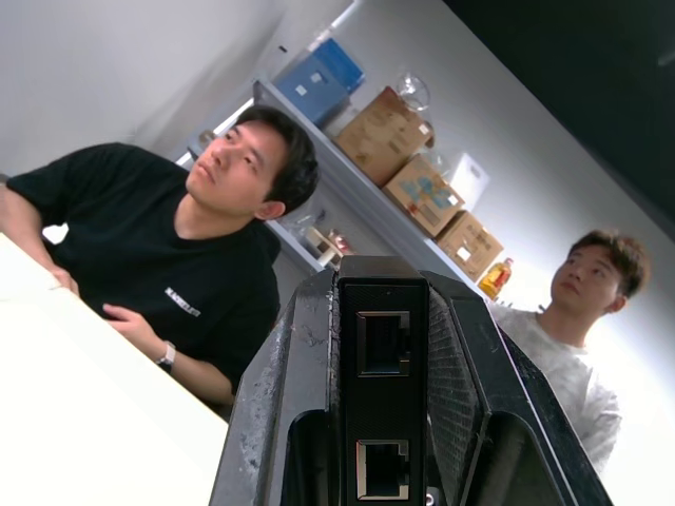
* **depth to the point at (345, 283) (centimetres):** 9
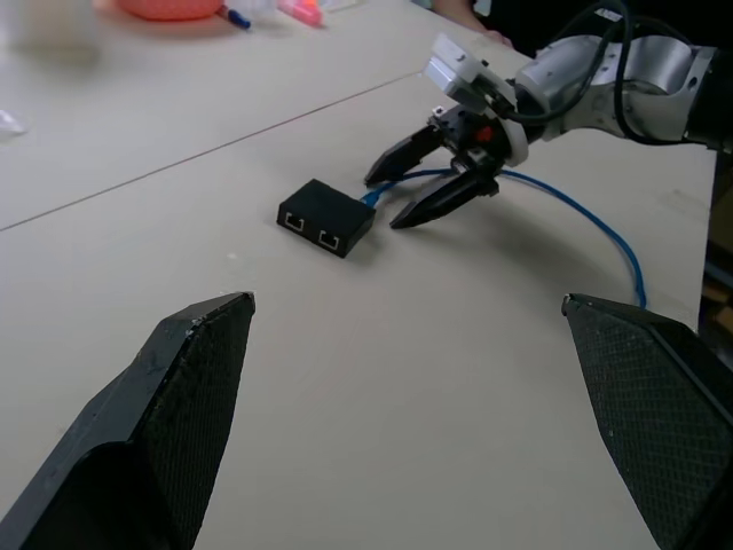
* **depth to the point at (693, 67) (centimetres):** 30
